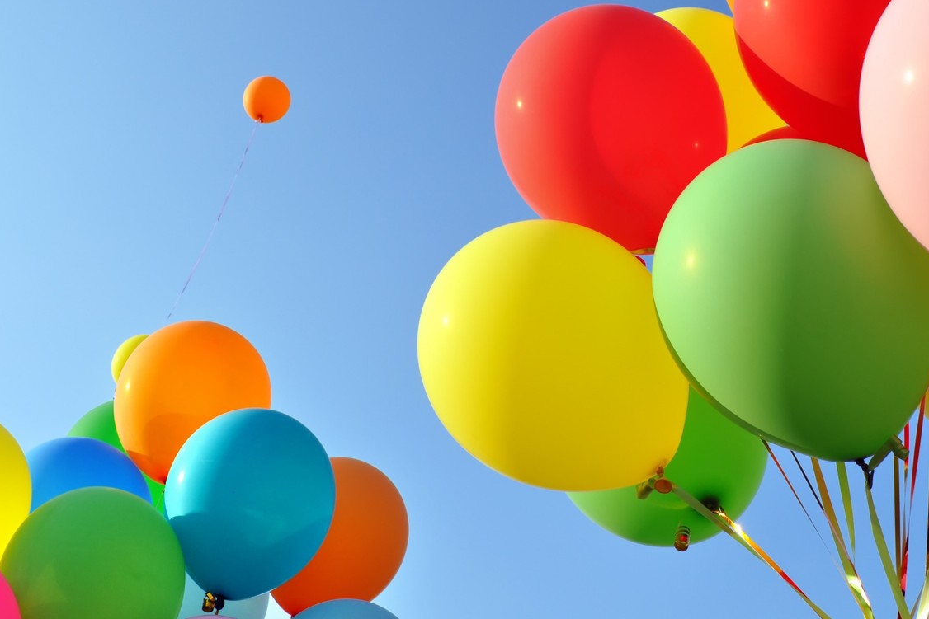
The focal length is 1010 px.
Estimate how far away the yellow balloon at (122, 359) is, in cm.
636.7
